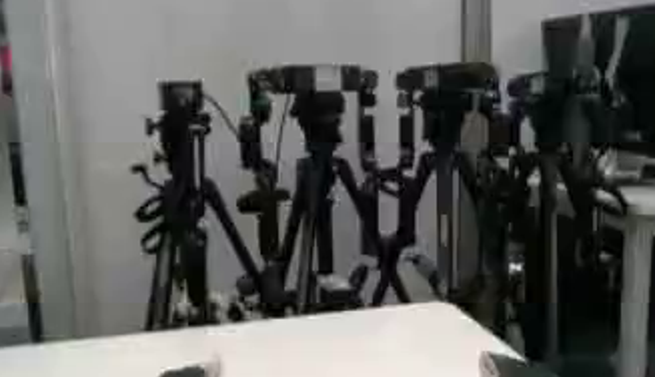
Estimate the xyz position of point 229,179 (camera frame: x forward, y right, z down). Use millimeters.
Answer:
(1688, -247, -20)

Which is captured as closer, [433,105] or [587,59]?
[433,105]

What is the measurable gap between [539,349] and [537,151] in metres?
0.42

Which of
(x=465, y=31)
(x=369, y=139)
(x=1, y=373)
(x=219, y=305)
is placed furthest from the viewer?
(x=465, y=31)

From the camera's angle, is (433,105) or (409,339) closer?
(409,339)

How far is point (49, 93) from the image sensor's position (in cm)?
137.0

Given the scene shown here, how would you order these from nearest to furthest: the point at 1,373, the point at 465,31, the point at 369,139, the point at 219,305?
the point at 1,373, the point at 219,305, the point at 369,139, the point at 465,31

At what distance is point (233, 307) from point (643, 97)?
41.72 inches

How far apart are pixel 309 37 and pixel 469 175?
623mm

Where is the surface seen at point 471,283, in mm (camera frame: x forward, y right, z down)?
(1301, 286, 189)

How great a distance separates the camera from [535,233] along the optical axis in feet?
4.61

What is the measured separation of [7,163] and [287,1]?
78.2 centimetres

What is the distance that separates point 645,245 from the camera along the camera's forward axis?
1379mm

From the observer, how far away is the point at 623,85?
1.61m

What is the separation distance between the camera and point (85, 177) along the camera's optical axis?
1.59 meters

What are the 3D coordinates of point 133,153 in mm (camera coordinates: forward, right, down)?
(1618, -468, -82)

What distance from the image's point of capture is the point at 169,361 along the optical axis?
62.2 centimetres

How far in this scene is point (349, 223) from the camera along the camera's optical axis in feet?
5.43

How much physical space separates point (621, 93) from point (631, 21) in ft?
0.58

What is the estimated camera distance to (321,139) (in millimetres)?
1291

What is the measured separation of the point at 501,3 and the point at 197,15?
0.85m

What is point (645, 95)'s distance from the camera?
1.54 meters

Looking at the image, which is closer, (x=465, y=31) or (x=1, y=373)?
(x=1, y=373)
